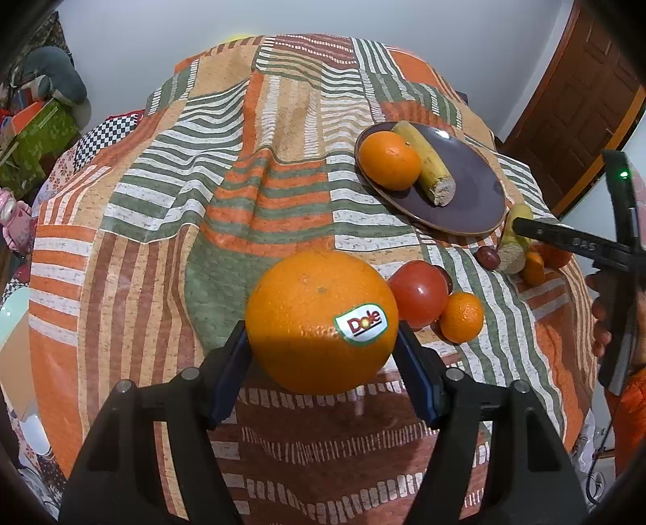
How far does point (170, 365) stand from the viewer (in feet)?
0.42

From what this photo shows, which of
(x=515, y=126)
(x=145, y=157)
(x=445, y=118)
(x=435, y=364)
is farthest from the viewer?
(x=515, y=126)

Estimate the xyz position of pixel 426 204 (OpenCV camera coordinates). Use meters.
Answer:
(0.105, -0.057, 0.236)

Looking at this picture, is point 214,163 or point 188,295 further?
point 214,163

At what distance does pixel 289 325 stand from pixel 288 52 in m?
0.47

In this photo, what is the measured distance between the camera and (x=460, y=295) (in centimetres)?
15.5

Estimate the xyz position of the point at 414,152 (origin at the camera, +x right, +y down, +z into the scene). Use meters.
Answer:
(0.085, -0.102, 0.208)

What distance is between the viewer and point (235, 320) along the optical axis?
13.4 centimetres

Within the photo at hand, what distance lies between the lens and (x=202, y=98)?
29.7cm

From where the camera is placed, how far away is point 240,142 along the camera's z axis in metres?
0.25

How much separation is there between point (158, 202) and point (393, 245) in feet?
0.70

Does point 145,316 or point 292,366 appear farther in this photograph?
point 145,316

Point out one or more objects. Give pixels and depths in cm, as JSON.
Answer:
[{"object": "purple plate", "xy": [477, 190], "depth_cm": 25.4}, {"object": "dark small fruit", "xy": [487, 257], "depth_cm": 19.6}, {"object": "big orange", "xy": [322, 321], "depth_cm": 8.5}, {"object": "tomato", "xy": [418, 293], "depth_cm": 14.4}, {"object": "small mandarin", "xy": [461, 317], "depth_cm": 14.5}]

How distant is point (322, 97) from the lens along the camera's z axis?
0.33 metres

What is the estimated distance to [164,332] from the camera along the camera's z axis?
141mm

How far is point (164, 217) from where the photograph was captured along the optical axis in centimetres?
18.1

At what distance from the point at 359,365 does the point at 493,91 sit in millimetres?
2121

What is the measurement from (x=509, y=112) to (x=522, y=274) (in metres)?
2.23
